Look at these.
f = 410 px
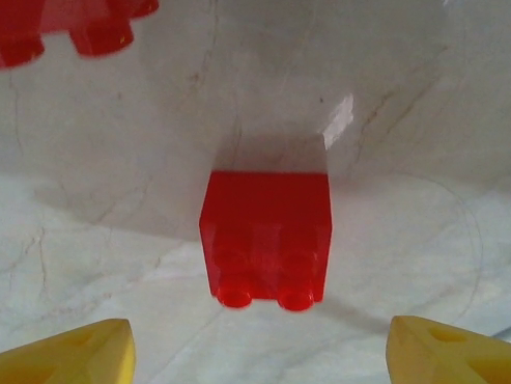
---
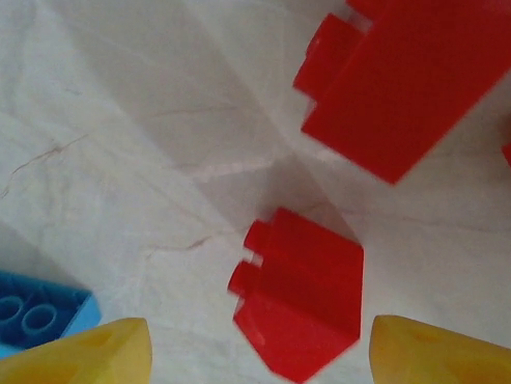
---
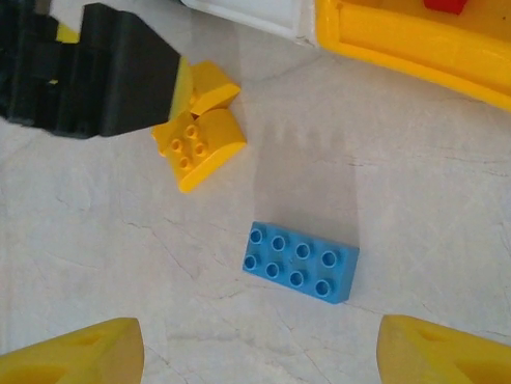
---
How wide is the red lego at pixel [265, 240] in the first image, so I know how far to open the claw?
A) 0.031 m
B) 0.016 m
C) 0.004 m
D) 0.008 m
A)
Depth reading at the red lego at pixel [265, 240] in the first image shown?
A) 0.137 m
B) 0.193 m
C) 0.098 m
C)
